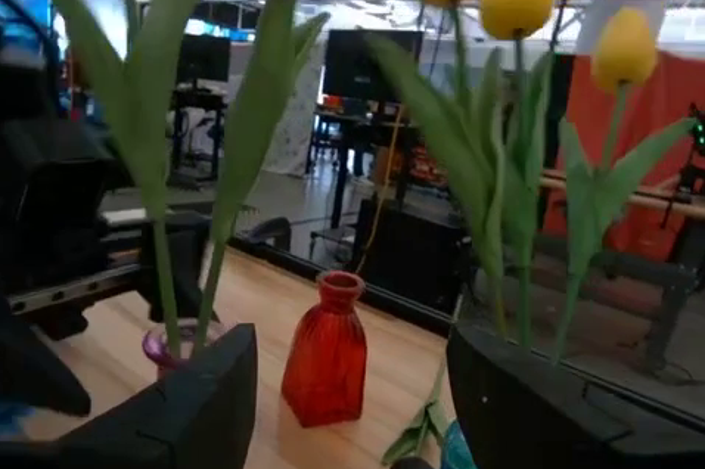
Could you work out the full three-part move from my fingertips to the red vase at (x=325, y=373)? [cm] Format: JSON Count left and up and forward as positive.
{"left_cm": 0.1, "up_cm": -14.9, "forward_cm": 20.9}
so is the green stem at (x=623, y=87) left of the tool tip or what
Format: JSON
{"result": false}
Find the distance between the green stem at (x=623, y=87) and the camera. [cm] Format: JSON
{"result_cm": 26.2}
